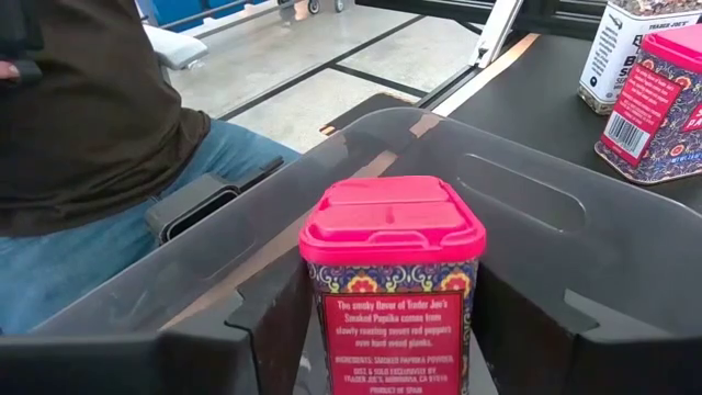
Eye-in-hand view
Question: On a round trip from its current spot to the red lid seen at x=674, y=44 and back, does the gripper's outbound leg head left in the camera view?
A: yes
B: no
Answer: B: no

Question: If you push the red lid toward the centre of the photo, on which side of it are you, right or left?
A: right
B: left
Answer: A: right

